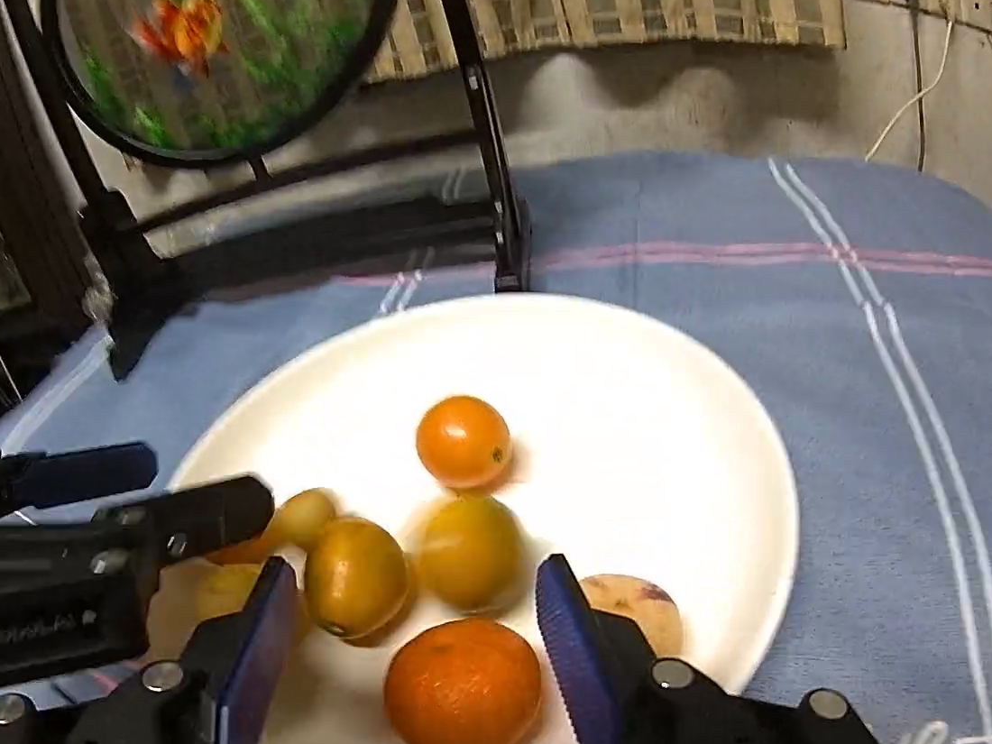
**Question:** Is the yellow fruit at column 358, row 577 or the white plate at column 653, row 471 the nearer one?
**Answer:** yellow fruit

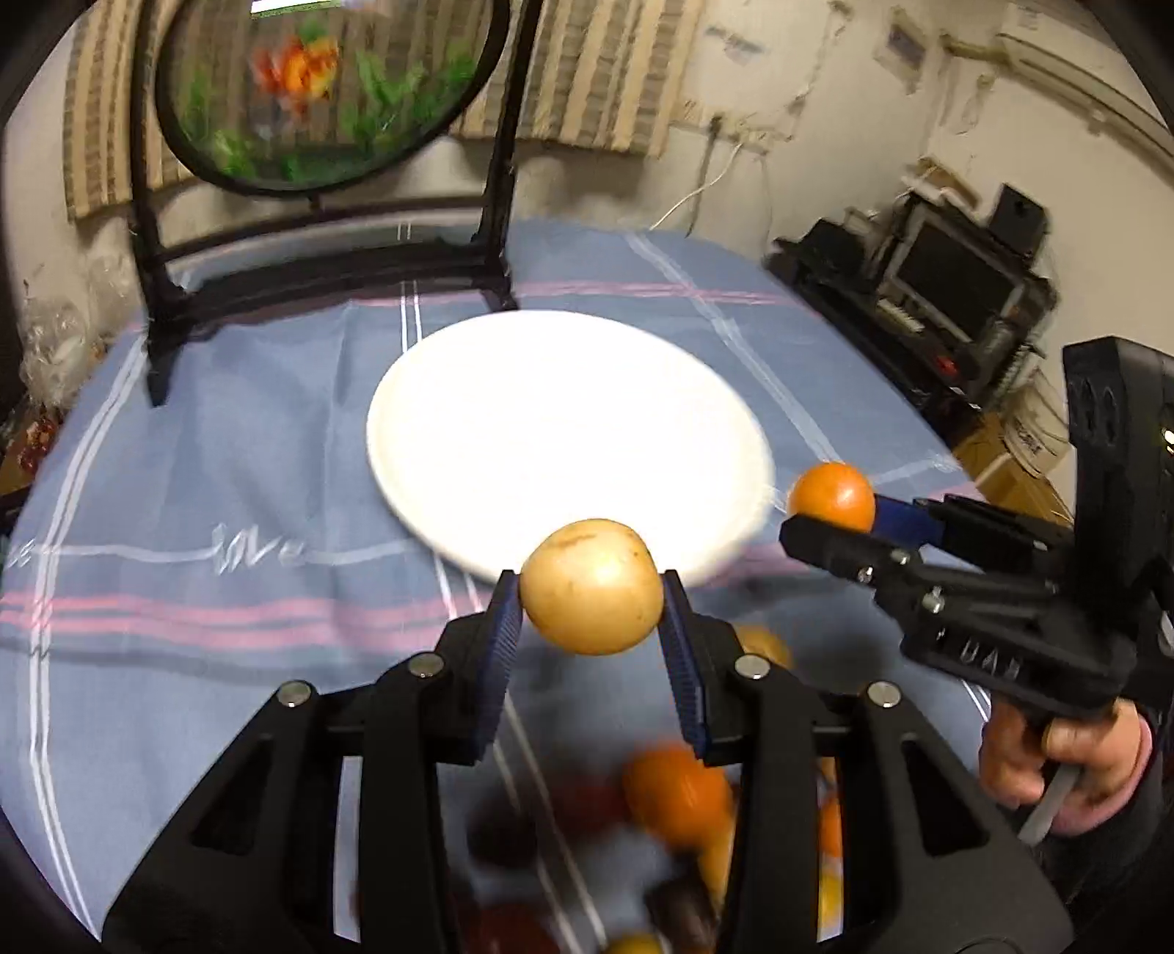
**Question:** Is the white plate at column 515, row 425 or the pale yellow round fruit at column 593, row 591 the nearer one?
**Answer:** pale yellow round fruit

